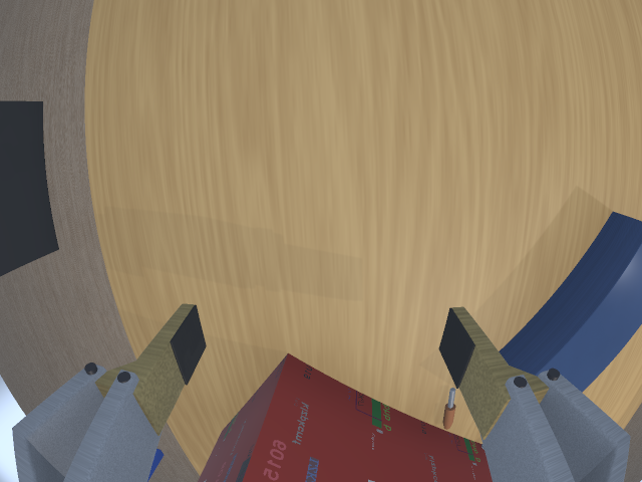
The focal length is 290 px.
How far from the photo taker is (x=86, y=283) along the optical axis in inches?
40.13

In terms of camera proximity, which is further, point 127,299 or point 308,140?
point 127,299

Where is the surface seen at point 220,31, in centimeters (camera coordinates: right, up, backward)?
(-5.3, 11.1, -12.2)

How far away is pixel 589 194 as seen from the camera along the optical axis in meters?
0.121

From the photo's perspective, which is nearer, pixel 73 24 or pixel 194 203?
pixel 194 203

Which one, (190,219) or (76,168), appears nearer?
(190,219)

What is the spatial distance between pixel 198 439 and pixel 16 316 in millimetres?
2400

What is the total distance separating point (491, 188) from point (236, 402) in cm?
21.9

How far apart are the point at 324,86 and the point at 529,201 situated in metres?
0.121

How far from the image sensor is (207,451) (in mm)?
224

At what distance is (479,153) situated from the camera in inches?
4.96

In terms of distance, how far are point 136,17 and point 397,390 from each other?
0.294 m

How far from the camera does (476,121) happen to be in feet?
0.399

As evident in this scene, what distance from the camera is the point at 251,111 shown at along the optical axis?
0.439 ft

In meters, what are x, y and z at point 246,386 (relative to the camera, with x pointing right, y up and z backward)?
(-0.052, -0.102, -0.185)

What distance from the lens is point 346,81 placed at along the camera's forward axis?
12.5cm

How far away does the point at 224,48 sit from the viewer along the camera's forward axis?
4.92 inches
